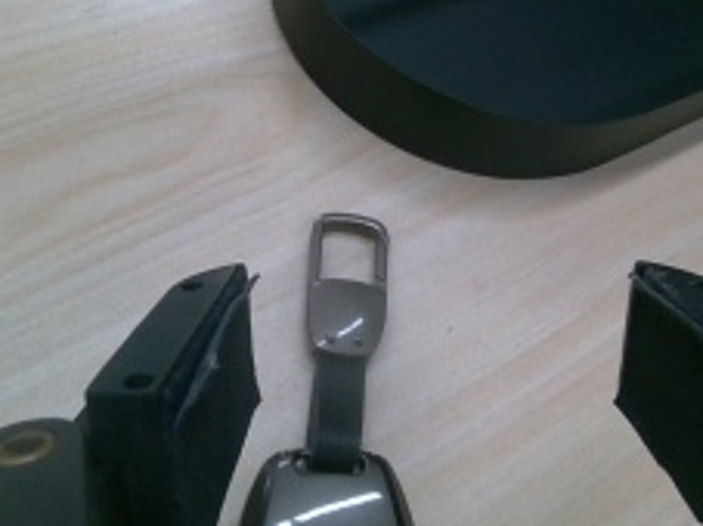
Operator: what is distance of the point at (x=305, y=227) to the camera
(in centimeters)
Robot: 19 cm
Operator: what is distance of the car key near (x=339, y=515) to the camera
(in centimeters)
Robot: 14 cm
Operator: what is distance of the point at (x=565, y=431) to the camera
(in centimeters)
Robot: 18 cm
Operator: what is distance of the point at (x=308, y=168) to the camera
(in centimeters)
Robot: 20 cm
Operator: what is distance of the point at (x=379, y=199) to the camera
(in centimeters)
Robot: 20 cm
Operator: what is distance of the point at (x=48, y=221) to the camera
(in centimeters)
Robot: 18 cm
